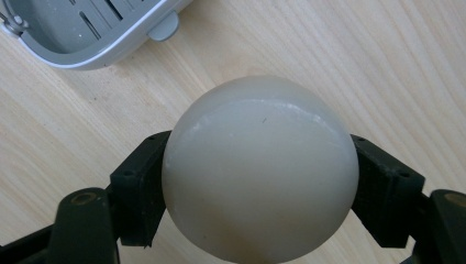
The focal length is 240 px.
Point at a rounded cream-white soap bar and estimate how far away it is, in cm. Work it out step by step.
Position in the image: (259, 173)
Edge pixels: (163, 169), (357, 169)
Span in the image = 357 − 163 = 194 px
True span ≈ 6.2 cm
Distance from the camera = focal length × true span ÷ span in the image = 240 × 6.2 ÷ 194 = 7.7 cm
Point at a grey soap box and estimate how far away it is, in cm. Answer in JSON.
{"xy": [79, 34], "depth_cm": 14.7}
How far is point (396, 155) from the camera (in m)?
0.199
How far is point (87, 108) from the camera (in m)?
0.182
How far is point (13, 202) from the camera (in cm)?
19.6
